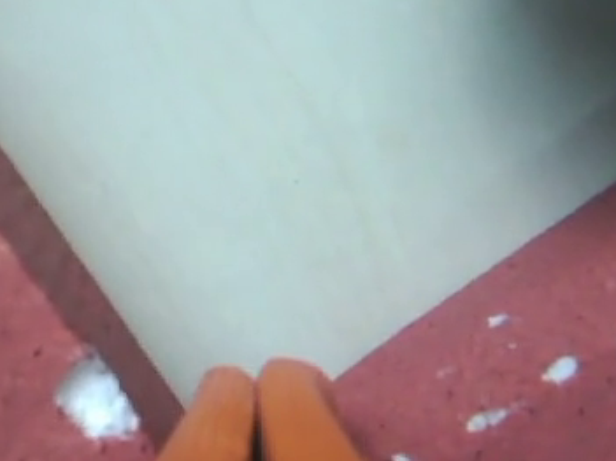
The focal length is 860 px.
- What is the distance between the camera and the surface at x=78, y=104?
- about 15.9 centimetres
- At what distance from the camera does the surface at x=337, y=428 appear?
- about 10.0 centimetres
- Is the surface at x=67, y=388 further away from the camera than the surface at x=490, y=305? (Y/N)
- N
